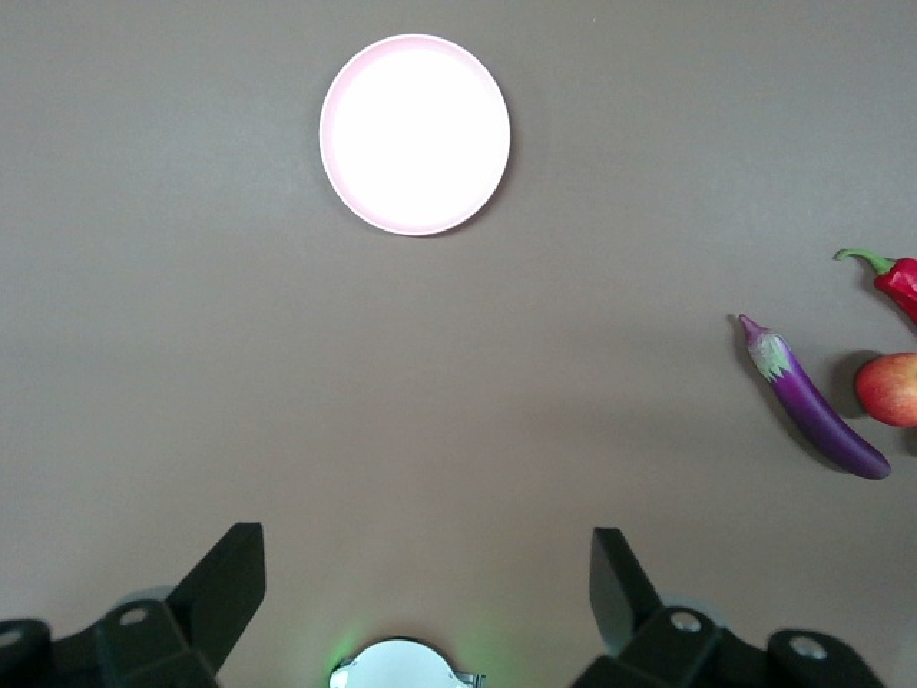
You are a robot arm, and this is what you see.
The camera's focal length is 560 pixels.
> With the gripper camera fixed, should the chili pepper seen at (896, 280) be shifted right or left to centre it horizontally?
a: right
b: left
b
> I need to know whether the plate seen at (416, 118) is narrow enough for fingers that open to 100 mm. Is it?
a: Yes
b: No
b
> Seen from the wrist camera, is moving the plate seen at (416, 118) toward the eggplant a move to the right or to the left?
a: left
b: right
b
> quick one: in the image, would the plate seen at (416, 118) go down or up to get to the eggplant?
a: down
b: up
a
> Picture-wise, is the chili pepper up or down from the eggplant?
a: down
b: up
b
